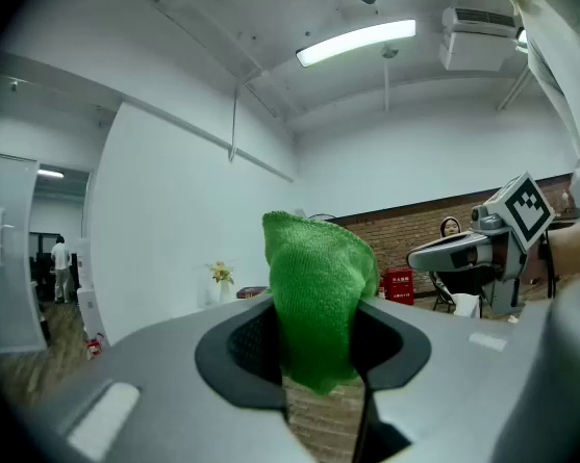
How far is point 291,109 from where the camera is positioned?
2.108 metres

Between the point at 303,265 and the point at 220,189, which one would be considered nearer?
the point at 303,265

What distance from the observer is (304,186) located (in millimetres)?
2532

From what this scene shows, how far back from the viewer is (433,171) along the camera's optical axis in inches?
60.70

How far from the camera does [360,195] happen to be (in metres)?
2.097

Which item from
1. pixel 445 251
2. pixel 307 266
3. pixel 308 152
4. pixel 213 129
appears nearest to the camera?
pixel 307 266

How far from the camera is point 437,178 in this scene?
1522mm

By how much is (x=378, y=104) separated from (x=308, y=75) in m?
1.195

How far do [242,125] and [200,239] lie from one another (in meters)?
1.283

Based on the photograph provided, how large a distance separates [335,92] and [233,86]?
56.43 inches

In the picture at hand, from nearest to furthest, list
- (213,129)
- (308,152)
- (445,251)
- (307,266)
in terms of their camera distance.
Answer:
(307,266), (445,251), (213,129), (308,152)

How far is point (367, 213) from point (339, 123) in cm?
160.6

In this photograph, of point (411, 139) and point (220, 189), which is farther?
point (411, 139)

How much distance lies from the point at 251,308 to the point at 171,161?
1283mm

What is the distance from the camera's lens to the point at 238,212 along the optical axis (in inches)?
57.96

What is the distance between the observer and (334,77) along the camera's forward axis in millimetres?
1488

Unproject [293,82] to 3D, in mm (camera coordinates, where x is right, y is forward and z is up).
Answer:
(-16, 1621, 2023)

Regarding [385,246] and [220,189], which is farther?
[385,246]

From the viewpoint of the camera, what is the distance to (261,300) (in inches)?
3.86

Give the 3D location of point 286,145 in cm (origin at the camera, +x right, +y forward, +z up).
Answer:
(-7.5, 233.5, 140.0)

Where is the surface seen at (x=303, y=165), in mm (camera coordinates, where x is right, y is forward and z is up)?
(218, 2542, 1127)

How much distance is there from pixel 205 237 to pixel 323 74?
2.368 metres

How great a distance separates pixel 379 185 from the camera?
1954mm
